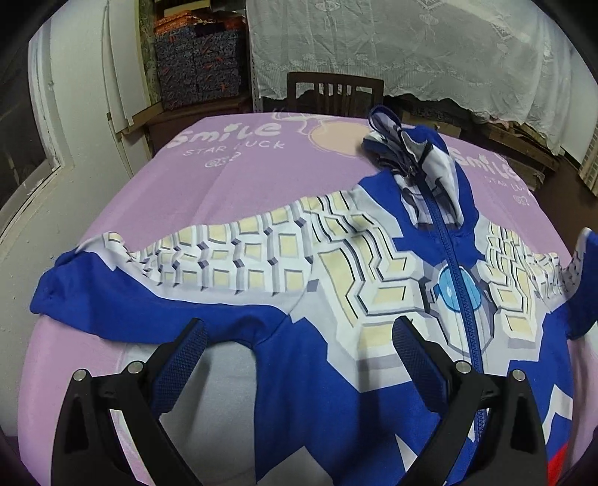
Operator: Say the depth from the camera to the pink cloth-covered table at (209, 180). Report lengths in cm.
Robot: 29.4 centimetres.
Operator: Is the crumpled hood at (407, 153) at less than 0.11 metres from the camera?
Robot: Nope.
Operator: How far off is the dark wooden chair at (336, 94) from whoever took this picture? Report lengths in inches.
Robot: 27.8 inches.
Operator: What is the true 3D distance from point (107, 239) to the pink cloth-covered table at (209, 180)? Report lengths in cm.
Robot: 16.4 centimetres.
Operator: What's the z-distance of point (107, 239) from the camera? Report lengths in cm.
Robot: 18.0 centimetres.
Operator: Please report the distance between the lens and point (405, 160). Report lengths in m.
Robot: 0.275 metres.
